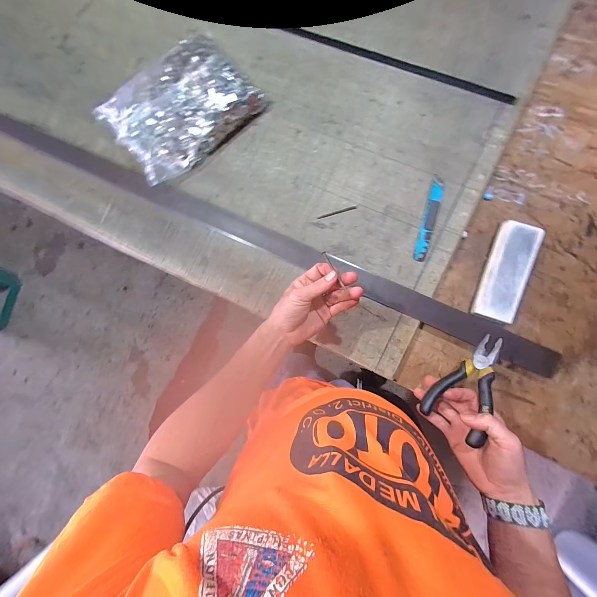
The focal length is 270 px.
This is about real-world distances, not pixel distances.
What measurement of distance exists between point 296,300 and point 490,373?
29.7cm

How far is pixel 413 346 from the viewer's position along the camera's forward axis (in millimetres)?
516

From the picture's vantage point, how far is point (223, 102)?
51.5 cm

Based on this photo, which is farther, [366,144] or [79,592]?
[366,144]

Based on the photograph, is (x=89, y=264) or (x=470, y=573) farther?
(x=89, y=264)

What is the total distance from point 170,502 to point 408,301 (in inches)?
17.96

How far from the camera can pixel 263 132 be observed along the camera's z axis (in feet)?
1.827

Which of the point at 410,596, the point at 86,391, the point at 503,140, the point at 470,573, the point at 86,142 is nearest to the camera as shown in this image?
the point at 410,596

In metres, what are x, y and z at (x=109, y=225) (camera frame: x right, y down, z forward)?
(-0.413, -0.159, 0.581)

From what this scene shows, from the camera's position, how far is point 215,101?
515 mm

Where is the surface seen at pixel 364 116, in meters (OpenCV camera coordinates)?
(0.132, -0.365, 0.533)

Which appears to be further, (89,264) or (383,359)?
(89,264)

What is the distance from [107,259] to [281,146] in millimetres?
1374

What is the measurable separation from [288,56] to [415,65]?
0.263m

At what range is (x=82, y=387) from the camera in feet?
4.877

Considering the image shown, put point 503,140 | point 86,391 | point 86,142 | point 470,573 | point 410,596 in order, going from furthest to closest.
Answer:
1. point 86,391
2. point 86,142
3. point 503,140
4. point 470,573
5. point 410,596

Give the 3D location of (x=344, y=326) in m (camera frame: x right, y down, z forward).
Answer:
(0.088, 0.054, 0.511)

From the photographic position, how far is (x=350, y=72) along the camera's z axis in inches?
21.63

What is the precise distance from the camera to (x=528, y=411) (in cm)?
48.1

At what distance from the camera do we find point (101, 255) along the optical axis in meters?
1.472

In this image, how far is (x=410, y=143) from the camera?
0.517m

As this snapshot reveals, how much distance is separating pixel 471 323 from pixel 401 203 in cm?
26.3

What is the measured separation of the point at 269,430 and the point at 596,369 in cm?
59.0
